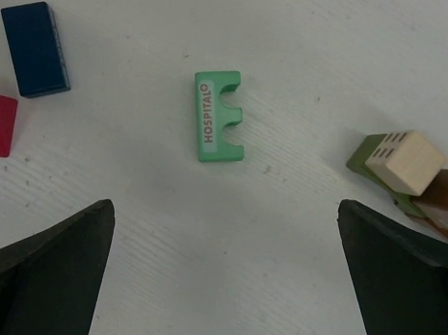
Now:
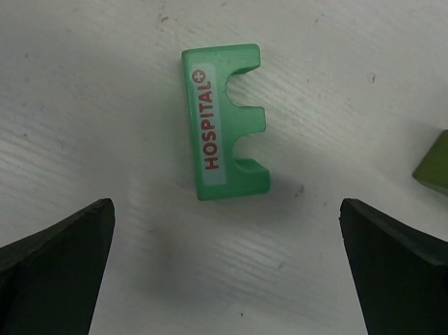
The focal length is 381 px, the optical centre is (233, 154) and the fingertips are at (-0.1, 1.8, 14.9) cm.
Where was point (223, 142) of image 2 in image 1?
[216, 127]
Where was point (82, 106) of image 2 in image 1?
[133, 105]
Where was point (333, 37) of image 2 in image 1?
[292, 71]
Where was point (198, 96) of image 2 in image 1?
[203, 99]
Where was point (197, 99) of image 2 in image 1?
[202, 100]
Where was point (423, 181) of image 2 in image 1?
[351, 168]
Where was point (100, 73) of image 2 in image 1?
[146, 86]
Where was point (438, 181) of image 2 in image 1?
[357, 164]
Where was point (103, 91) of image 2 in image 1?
[146, 97]
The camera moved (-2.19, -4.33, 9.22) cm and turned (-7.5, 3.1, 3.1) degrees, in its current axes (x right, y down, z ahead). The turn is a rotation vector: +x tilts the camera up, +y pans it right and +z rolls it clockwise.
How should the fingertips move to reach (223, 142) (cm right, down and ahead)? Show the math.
Match in image 1: (216, 127)
Lens distortion: small
Without the rotation = (216, 127) rotated by (7.5, -3.1, -3.1) degrees = (192, 77)
Disparity in y = 77 - 142 = -65 px
Pixels from centre = 77 - 154 = -77 px
Depth = (focal length * move down - pixels from centre * move ahead) / disparity = (381 * (-4.33) - (-77) * 9.22) / (-65) = (-1649.73 - (-709.94)) / (-65) = -939.79 / (-65) = 14.5 cm
Right of the camera = (x - centre x) * depth / focal length = (223 - 233) * 14.5 / 381 = -0.4 cm
Down from the camera = (y - centre y) * depth / focal length = (142 - 154) * 14.5 / 381 = -0.5 cm
From the fingertips = (right, down, depth) - fingertips = (-0.4, -0.5, 14.5) - (-0.1, 1.8, 14.9) = (-0.3, -2.3, -0.4) cm
Between the fingers? maybe
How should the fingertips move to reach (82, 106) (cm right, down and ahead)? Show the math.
Match in image 1: (133, 105)
Lens distortion: small
Without the rotation = (133, 105) rotated by (7.5, -3.1, -3.1) degrees = (104, 58)
Disparity in y = 58 - 106 = -48 px
Pixels from centre = 58 - 154 = -96 px
Depth = (focal length * move down - pixels from centre * move ahead) / disparity = (381 * (-4.33) - (-96) * 9.22) / (-48) = (-1649.73 - (-885.12)) / (-48) = -764.61 / (-48) = 15.9 cm
Right of the camera = (x - centre x) * depth / focal length = (82 - 233) * 15.9 / 381 = -6.3 cm
Down from the camera = (y - centre y) * depth / focal length = (106 - 154) * 15.9 / 381 = -2.0 cm
From the fingertips = (right, down, depth) - fingertips = (-6.3, -2.0, 15.9) - (-0.1, 1.8, 14.9) = (-6.2, -3.8, 1.0) cm
Between the fingers? no
